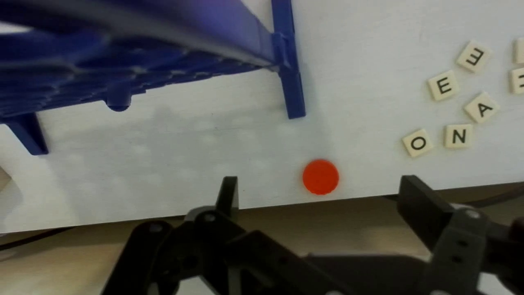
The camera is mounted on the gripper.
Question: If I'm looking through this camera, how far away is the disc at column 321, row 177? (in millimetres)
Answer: 267 millimetres from the camera.

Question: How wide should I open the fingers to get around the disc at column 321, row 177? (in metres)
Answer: Somewhere near 0.03 metres.

